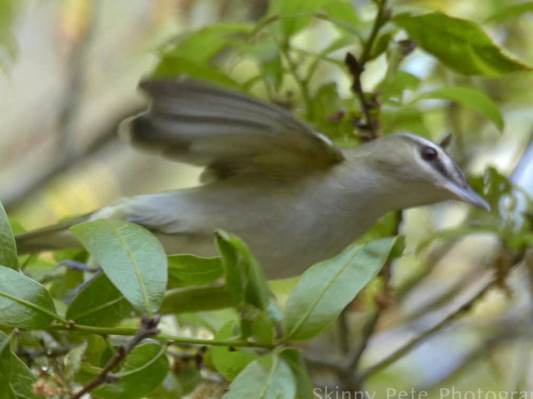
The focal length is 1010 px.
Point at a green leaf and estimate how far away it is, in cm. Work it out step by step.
Position in the image: (458, 45)
Opposite edges: (394, 17), (526, 69)
Size in the image = sqrt((526 - 394)^2 + (69 - 17)^2) = 142 px
Real size ≈ 3.7 cm
Depth = focal length * real size / size in the image = 1010 * 3.7 / 142 = 26.3 cm
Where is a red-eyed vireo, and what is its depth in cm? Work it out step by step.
Position in the image: (267, 181)
Opposite edges: (19, 235), (486, 203)
Size in the image = sqrt((486 - 19)^2 + (235 - 203)^2) = 468 px
Real size ≈ 13.6 cm
Depth = focal length * real size / size in the image = 1010 * 13.6 / 468 = 29.4 cm
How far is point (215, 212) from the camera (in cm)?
29.9
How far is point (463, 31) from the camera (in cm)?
25.7
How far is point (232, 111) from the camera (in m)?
0.263
